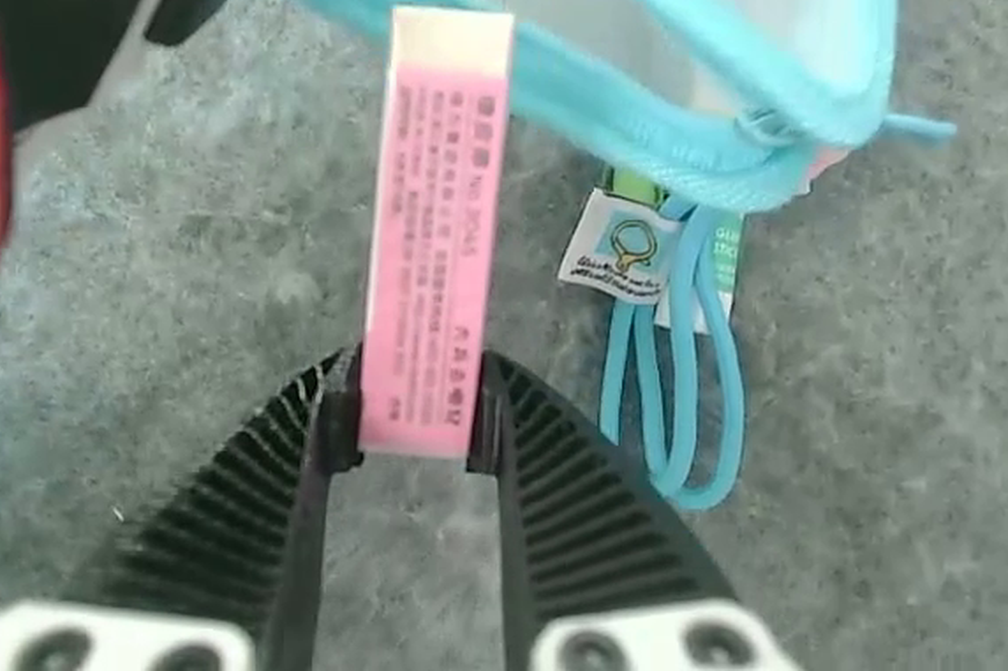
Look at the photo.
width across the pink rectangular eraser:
0.7 inches
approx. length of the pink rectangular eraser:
2.7 inches
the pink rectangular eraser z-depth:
4.6 inches
